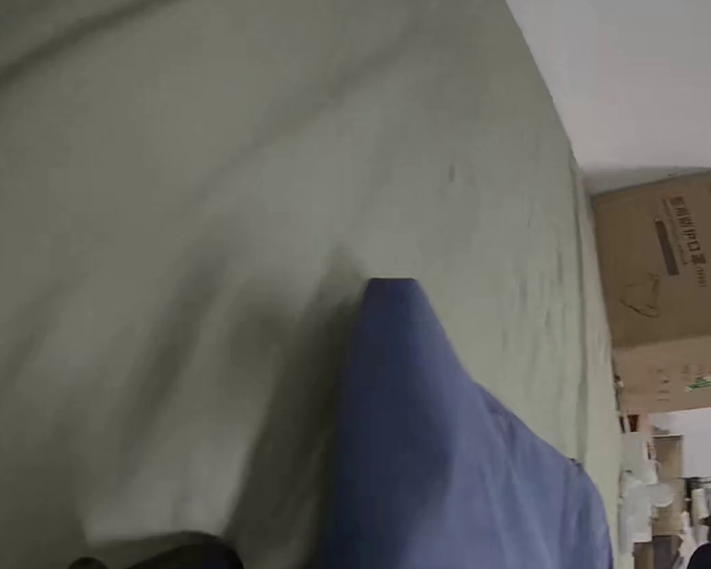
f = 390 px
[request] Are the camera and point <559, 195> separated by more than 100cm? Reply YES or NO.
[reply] NO
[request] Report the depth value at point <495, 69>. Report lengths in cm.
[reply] 42.7cm
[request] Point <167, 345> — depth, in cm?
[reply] 9.3cm
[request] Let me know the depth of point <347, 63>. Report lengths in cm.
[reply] 17.9cm
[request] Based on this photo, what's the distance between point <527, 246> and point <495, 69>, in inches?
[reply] 9.9in
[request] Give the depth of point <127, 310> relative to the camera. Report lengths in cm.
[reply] 8.7cm
